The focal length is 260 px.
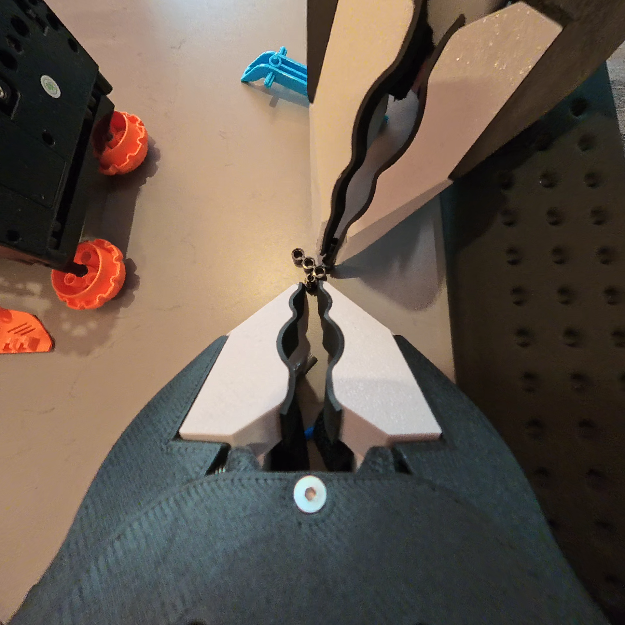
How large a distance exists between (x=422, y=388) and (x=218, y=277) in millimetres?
126

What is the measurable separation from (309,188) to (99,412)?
17.6 centimetres

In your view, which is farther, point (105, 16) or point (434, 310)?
point (105, 16)

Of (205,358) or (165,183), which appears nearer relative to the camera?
(205,358)

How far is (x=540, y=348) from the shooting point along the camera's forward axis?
0.130m

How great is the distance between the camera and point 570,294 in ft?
0.437

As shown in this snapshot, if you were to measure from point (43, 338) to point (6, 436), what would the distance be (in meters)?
0.055

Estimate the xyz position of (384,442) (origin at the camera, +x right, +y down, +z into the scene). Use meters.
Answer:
(0.017, 0.031, 0.062)

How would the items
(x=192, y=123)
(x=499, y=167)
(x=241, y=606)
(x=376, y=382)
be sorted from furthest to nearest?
(x=192, y=123)
(x=499, y=167)
(x=376, y=382)
(x=241, y=606)

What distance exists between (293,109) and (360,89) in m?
0.100

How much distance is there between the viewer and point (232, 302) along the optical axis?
0.153 metres

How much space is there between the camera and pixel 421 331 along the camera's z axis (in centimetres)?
15.0

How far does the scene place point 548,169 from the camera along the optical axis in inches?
5.63

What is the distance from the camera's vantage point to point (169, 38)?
17.9cm

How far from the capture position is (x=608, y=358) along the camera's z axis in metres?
0.128

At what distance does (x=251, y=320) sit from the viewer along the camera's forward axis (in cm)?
10.3

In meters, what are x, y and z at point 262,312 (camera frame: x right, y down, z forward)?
(-0.021, 0.000, 0.107)
